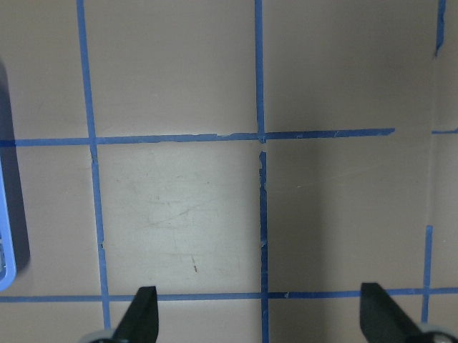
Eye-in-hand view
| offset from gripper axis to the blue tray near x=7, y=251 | left 12.9 in, then down 3.5 in |
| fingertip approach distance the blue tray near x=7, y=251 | 11.6 in |
